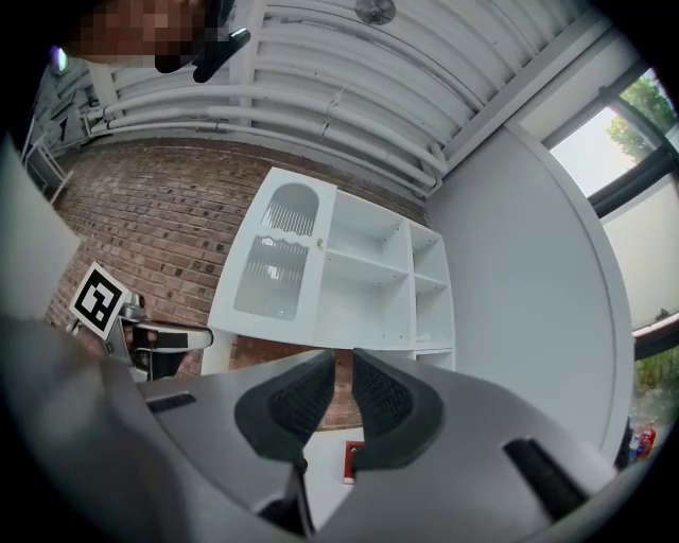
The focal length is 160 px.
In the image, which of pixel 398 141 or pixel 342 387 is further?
pixel 398 141

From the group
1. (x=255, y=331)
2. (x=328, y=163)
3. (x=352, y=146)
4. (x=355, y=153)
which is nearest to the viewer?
(x=255, y=331)

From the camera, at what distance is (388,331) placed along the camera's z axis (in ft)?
2.367

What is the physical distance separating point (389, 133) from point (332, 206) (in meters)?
0.815

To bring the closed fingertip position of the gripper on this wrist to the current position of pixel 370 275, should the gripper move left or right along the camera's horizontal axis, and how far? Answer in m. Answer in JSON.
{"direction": "right", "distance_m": 0.140}

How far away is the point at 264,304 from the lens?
0.433 meters

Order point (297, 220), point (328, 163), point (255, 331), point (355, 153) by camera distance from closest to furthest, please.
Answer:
point (255, 331)
point (297, 220)
point (355, 153)
point (328, 163)

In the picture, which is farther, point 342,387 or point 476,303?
point 476,303

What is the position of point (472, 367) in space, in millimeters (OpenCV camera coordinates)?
(794, 587, 726)

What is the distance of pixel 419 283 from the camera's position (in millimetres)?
783

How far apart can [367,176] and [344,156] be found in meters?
0.311

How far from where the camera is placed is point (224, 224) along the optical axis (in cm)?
75.3

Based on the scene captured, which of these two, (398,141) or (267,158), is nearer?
(398,141)

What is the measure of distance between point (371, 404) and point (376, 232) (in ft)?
3.026

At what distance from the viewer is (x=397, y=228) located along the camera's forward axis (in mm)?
854

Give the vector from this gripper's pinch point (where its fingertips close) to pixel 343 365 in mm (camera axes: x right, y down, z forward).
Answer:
(11, 429, 645)

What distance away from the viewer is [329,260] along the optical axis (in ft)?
2.091

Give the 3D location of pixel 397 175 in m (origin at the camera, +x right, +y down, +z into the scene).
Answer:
(0.481, -0.845, 1.241)

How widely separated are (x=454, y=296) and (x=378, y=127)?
1288 mm

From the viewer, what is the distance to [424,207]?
1.502 meters

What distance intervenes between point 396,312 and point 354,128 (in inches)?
52.77

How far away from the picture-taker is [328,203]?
0.623m

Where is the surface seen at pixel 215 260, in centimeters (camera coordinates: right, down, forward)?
(-64.1, -5.7, 68.5)

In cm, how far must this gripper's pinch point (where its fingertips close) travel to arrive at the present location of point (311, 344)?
36.9

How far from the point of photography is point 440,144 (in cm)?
116.2

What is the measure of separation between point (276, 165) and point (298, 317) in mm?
1145

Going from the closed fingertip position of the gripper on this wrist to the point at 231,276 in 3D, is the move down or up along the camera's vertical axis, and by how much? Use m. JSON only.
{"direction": "up", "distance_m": 0.039}
